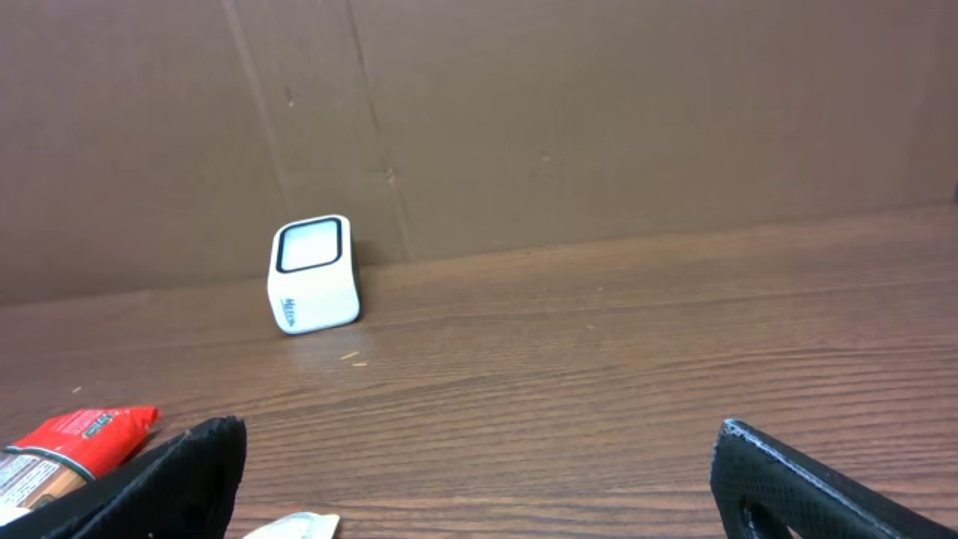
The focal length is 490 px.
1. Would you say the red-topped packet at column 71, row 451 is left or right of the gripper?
Left, no doubt.
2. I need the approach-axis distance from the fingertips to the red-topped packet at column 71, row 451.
188mm.
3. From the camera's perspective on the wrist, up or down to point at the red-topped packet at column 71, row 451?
Move the hand down.
